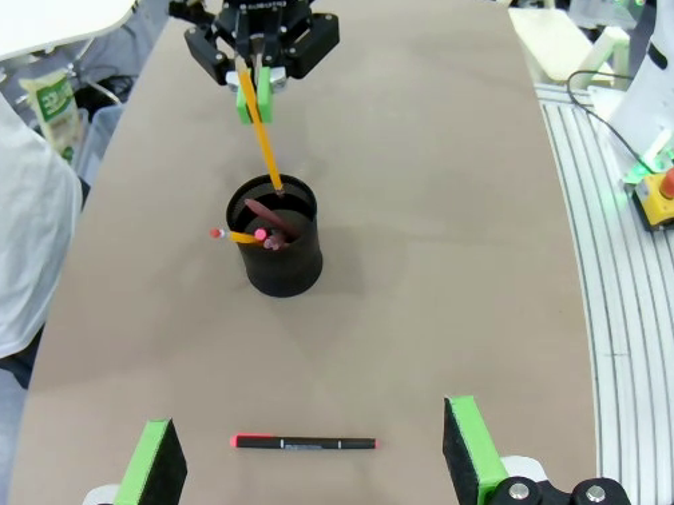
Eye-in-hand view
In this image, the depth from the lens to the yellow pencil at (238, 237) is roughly 40.8 centimetres.
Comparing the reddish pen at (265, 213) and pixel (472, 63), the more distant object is pixel (472, 63).
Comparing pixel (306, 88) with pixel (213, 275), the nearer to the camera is pixel (213, 275).
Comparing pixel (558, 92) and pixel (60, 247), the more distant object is pixel (558, 92).
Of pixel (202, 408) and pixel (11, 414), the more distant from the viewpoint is pixel (11, 414).
